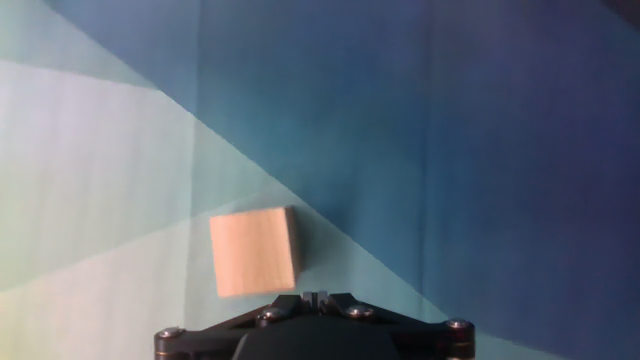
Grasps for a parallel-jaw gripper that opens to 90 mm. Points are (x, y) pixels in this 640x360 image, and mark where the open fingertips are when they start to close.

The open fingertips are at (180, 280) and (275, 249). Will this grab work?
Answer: No

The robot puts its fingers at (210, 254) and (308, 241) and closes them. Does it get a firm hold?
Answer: Yes

